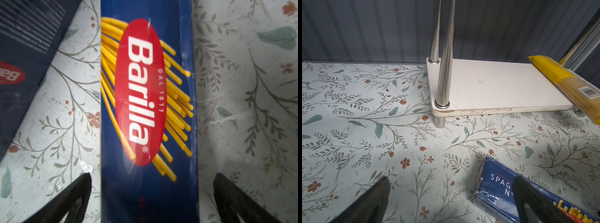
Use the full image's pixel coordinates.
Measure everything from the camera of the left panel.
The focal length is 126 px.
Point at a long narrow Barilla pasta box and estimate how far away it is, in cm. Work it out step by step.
Position in the image: (148, 115)
Opposite edges: (101, 112), (196, 110)
Apparent size = sqrt((196 - 101)^2 + (112 - 110)^2) = 95 px
Actual size: about 6.1 cm
Depth = focal length * actual size / apparent size = 126 * 6.1 / 95 = 8.1 cm
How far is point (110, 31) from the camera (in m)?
0.08
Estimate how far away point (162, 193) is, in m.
0.07
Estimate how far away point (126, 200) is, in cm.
7.5
